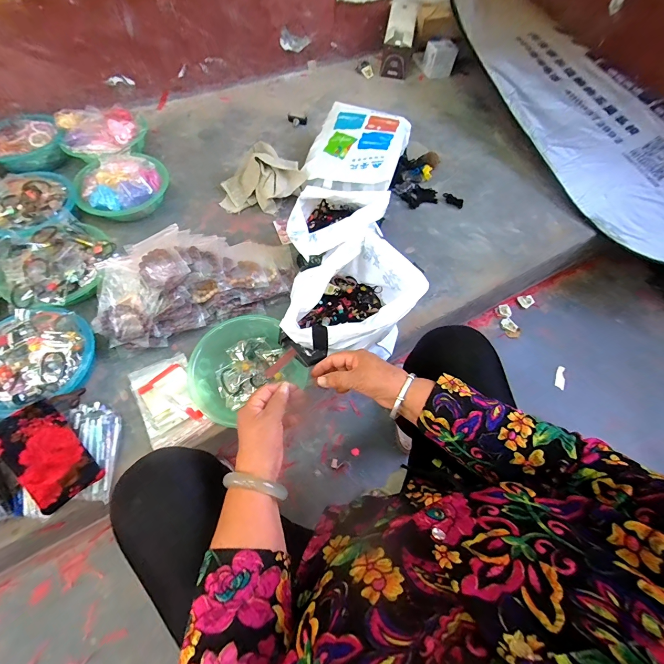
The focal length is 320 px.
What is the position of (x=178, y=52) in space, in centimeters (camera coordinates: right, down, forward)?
(-52.7, -95.9, 108.3)

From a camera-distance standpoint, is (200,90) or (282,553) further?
(200,90)

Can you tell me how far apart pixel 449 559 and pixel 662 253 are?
4.056 ft

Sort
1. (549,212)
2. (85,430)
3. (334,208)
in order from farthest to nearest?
(549,212)
(334,208)
(85,430)

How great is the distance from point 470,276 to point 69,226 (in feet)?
3.371

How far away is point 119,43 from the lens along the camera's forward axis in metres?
1.000

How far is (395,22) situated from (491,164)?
0.832 m

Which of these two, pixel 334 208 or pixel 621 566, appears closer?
pixel 621 566

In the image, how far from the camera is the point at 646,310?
110.7cm

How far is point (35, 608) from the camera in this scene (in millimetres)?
663

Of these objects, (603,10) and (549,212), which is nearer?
(549,212)

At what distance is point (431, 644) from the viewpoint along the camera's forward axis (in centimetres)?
18.7

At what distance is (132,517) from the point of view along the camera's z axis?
0.359 metres

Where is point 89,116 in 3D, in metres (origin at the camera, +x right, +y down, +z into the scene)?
(-0.734, -0.650, 0.955)

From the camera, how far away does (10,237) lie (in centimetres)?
74.1

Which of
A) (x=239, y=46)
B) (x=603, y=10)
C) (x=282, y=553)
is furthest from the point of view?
(x=603, y=10)

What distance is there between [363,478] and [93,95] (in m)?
1.473

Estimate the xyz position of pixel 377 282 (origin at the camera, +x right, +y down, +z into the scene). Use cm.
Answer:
(10.3, -11.1, 70.8)

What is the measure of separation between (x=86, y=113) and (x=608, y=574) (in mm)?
1438

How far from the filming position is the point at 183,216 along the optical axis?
3.001ft

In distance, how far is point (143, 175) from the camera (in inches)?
33.81

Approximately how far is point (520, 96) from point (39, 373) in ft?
5.363

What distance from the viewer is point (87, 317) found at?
74.1 cm
